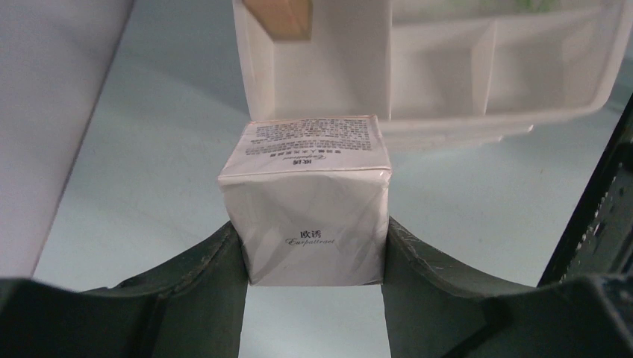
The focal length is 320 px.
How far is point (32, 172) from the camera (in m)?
0.473
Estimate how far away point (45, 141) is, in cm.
47.3
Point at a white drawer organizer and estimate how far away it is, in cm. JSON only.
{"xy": [466, 70], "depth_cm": 23.0}
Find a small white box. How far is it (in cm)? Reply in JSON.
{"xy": [304, 178], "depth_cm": 10.3}
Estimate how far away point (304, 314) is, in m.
0.467
